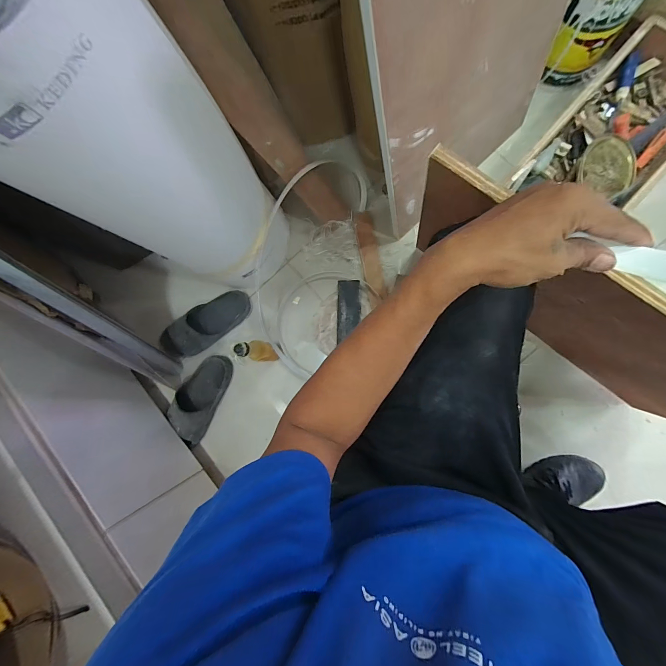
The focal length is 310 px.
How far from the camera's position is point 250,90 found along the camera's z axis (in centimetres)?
55.9

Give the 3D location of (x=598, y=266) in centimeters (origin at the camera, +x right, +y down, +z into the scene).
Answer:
(22.0, -5.5, 25.8)

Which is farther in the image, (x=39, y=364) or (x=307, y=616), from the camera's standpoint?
(x=39, y=364)

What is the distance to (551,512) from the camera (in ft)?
1.400

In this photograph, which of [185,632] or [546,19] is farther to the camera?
[546,19]

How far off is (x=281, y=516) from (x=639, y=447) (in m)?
0.902

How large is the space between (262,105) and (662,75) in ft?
3.035

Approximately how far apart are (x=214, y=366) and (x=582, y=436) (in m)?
0.924

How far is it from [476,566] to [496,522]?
0.092 meters

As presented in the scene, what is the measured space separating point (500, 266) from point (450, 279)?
37 millimetres

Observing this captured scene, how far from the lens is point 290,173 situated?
27.74 inches

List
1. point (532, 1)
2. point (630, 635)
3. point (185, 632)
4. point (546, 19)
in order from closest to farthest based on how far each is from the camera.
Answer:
point (185, 632) → point (630, 635) → point (532, 1) → point (546, 19)

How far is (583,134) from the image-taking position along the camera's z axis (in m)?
0.738

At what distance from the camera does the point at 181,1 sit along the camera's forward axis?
0.441 metres

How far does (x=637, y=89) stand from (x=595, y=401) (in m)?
0.743

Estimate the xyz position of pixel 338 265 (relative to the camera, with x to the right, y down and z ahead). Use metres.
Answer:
(0.015, -0.185, 0.854)

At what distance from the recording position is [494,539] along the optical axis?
0.994ft

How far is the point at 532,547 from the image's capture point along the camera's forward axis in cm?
31.8

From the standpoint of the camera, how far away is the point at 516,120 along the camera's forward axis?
2.475 ft

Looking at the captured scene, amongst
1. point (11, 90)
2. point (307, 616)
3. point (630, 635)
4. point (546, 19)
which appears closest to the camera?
point (307, 616)

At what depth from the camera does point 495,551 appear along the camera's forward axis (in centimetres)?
28.7

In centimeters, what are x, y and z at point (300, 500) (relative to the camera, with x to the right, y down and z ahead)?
(-2.5, 12.7, 23.6)

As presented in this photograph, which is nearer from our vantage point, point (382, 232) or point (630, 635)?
point (630, 635)
